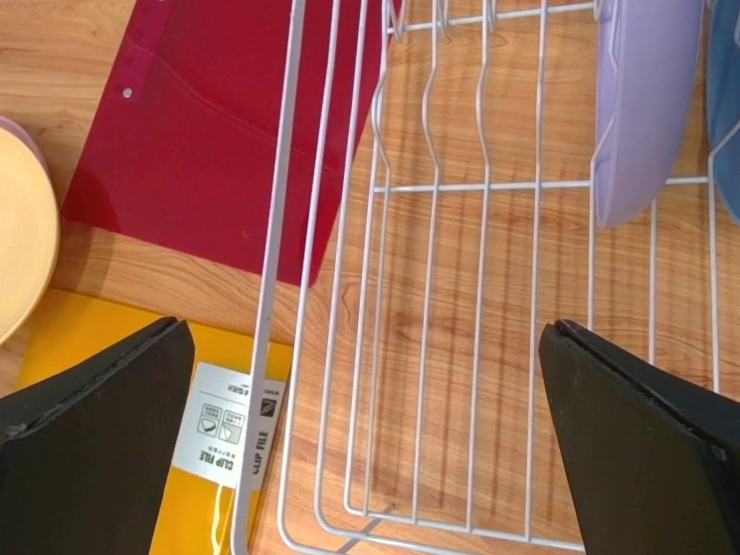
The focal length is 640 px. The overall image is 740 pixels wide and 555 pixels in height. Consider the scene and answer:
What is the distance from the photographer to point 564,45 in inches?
15.60

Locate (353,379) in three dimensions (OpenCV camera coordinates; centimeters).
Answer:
(-1.0, 6.4, 40.8)

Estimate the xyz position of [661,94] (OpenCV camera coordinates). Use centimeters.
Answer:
(9.6, -6.0, 20.9)

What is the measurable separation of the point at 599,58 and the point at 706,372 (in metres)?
0.19

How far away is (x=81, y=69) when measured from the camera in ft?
1.82

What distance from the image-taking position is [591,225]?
0.37 meters

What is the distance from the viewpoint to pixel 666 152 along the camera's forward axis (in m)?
0.23

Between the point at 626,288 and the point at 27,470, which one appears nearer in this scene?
the point at 27,470

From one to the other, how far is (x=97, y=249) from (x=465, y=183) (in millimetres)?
300

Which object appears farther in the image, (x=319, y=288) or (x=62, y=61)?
(x=62, y=61)

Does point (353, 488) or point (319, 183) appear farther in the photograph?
point (319, 183)

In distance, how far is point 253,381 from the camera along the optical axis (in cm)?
31.4

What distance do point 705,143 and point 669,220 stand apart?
1.85 inches

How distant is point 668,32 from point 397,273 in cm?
23.9

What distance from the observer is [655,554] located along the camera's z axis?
91 millimetres

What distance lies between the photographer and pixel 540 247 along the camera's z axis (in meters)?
0.38

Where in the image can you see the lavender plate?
(647, 52)

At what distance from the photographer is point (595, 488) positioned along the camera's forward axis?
114 mm
